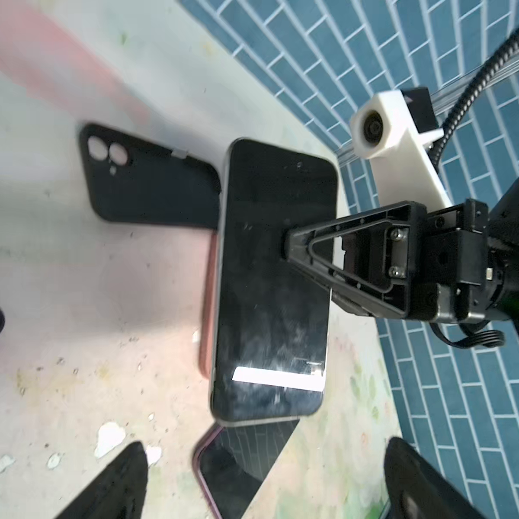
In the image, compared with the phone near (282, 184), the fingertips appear lower.
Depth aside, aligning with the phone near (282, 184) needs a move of 1 cm to the right and 6 cm up.
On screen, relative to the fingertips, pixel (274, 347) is higher.
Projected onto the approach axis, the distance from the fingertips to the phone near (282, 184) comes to 10 cm.
